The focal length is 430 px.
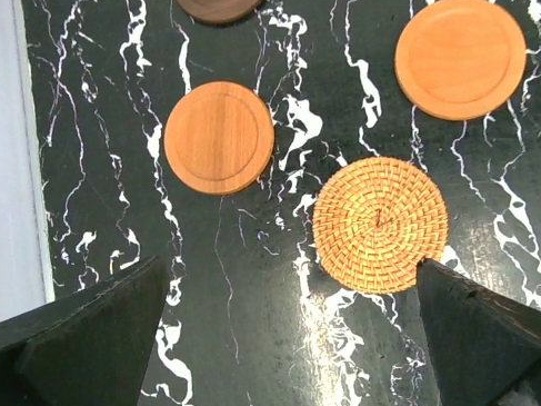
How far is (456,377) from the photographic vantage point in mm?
108

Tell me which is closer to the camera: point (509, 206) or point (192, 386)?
point (509, 206)

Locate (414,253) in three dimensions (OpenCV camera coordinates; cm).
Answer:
(10.3, 3.6, 30.3)

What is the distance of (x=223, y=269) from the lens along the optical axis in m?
0.34

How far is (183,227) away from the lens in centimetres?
35.3

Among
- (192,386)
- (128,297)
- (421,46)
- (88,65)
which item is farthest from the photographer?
(88,65)

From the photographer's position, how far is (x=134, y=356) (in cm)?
12.4

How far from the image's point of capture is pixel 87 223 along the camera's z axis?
0.37 m

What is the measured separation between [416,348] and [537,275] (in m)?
0.10

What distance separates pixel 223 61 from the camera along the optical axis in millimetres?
356

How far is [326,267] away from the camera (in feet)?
1.04

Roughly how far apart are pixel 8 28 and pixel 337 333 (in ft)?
1.29

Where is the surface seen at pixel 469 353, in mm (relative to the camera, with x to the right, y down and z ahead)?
(47, 36, 100)

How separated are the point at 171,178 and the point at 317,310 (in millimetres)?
157

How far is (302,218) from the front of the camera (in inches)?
13.00

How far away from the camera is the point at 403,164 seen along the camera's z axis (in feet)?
1.02

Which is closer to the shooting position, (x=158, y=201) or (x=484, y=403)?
(x=484, y=403)

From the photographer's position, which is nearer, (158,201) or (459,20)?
(459,20)

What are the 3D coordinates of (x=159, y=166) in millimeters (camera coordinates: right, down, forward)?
(-91, -30, 362)

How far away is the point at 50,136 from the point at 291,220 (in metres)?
0.23

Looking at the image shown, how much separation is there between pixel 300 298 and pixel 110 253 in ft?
0.54

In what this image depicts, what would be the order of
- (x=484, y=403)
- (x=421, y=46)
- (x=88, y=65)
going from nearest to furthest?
(x=484, y=403) → (x=421, y=46) → (x=88, y=65)
